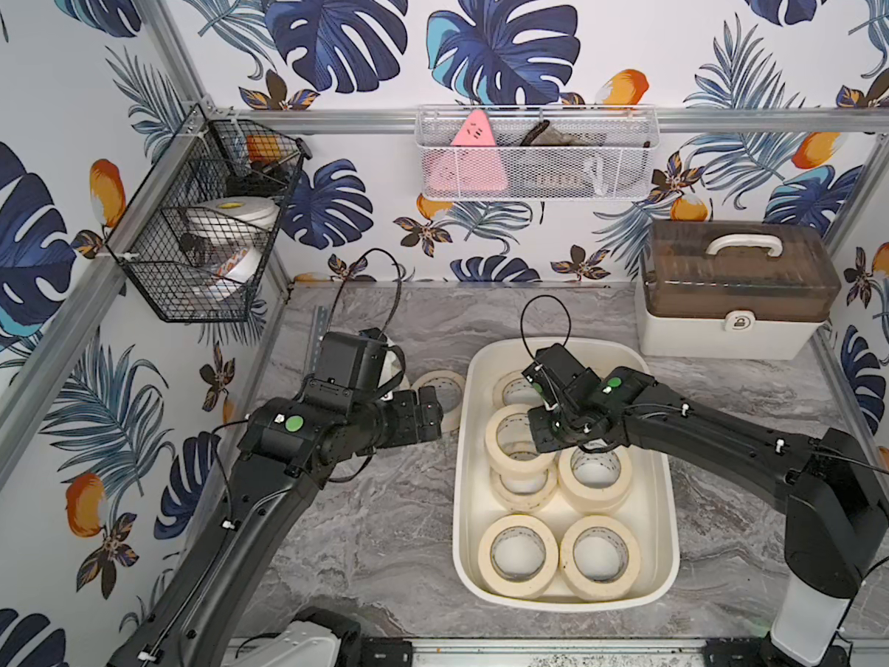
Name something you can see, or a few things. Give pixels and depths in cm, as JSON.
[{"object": "pink triangular object", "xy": [473, 164], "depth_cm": 88.6}, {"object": "white object in basket", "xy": [222, 233], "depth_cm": 82.2}, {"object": "brown lidded storage box", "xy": [738, 289], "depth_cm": 93.7}, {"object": "black wire basket", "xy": [196, 236], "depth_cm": 82.2}]
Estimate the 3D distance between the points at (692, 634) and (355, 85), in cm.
100.7
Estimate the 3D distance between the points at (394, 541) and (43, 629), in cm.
42.7
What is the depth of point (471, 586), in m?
0.751
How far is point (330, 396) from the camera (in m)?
0.545
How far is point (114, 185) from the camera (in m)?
0.758
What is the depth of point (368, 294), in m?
1.216
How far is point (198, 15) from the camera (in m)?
0.831
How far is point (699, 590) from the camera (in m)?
0.835
